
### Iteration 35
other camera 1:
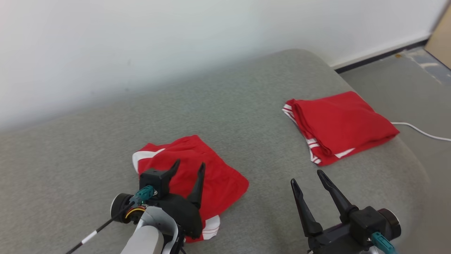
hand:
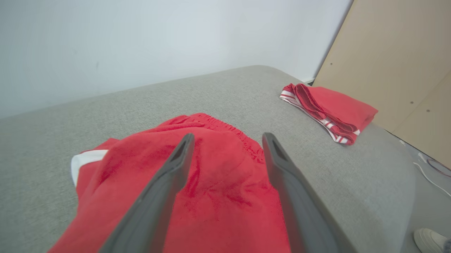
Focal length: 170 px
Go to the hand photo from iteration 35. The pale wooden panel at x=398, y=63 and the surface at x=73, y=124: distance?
roughly 131 centimetres

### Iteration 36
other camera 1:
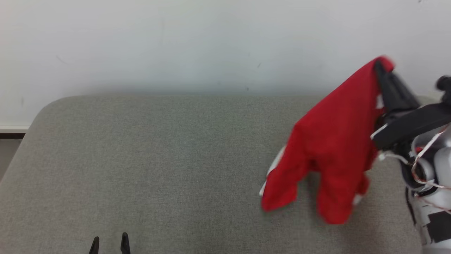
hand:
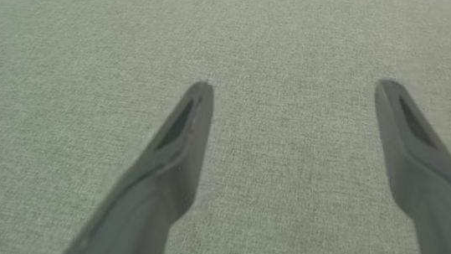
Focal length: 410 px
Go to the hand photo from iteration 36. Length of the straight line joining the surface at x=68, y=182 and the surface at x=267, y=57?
roughly 16 centimetres
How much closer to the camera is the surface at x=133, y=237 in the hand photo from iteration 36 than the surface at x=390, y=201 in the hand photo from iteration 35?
17 centimetres
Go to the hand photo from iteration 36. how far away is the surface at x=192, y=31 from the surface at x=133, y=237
roughly 28 centimetres
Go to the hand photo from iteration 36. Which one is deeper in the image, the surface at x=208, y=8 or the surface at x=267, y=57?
the surface at x=208, y=8
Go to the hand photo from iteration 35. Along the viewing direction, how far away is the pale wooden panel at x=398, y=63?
roughly 83 centimetres
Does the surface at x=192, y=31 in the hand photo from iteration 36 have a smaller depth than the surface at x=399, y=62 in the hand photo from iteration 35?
yep
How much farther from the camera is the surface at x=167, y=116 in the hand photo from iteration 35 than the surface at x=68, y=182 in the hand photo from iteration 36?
4 centimetres
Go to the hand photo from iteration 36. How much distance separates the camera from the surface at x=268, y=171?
roughly 23 centimetres
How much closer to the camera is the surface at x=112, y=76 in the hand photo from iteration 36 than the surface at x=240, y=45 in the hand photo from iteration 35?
35 centimetres
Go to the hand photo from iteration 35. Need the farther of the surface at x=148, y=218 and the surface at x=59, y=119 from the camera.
the surface at x=59, y=119
